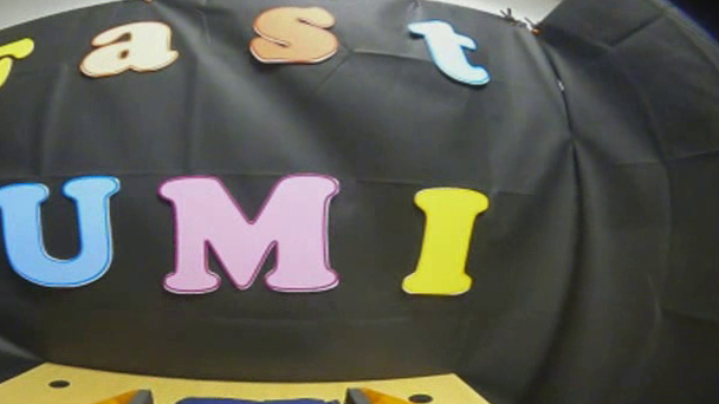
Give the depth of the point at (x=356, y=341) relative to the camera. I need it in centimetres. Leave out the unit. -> 79.2
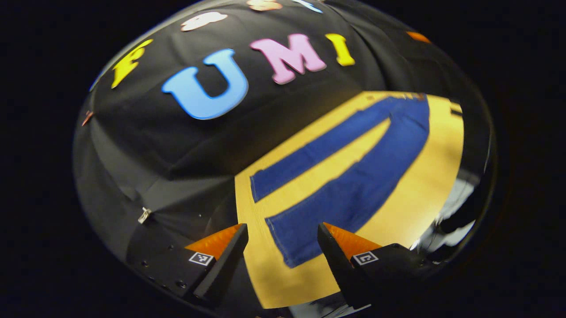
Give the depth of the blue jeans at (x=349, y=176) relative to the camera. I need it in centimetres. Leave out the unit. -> 36.7
